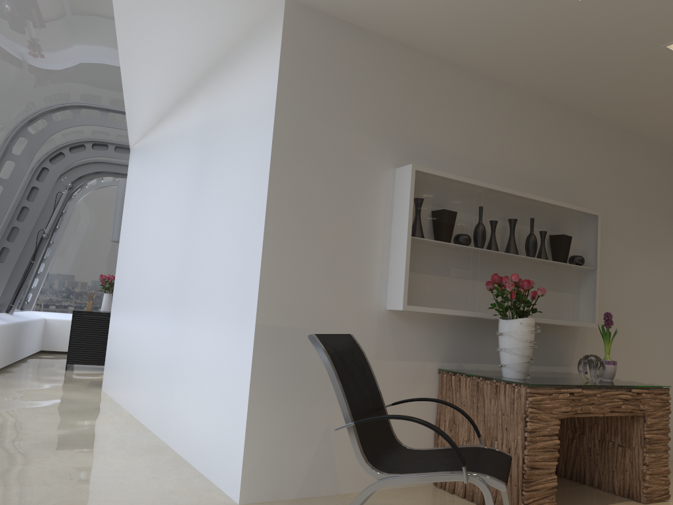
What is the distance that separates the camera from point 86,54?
534 cm

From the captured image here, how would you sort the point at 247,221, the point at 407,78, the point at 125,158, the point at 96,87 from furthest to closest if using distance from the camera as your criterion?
the point at 125,158
the point at 96,87
the point at 407,78
the point at 247,221

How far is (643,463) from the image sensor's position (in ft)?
12.4

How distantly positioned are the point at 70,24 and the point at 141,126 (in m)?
1.54

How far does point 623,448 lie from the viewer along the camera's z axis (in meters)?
3.91

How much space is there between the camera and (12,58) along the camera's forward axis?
202 inches

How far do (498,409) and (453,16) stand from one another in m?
2.37

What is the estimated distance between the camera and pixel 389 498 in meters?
3.46

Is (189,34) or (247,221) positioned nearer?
(247,221)

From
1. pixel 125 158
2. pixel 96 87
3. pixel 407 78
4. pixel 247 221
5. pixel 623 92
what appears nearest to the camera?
pixel 247 221

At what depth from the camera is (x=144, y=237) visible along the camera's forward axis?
5858 mm

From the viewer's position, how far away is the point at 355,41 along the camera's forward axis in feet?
12.2

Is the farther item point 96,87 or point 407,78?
point 96,87

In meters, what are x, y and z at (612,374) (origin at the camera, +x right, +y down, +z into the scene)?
(1.90, 0.84, 4.01)

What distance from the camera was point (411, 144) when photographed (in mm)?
3902

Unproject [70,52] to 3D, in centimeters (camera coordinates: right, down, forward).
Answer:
(-242, -182, 530)

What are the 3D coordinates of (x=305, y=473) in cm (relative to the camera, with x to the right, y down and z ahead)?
(-18, 127, 336)

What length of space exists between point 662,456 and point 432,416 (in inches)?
60.8

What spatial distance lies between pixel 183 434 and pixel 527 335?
2425 millimetres

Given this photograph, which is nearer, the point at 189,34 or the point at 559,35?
the point at 559,35

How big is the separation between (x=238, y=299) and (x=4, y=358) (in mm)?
5778

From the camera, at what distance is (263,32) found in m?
3.71

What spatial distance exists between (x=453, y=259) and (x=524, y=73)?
1534 millimetres
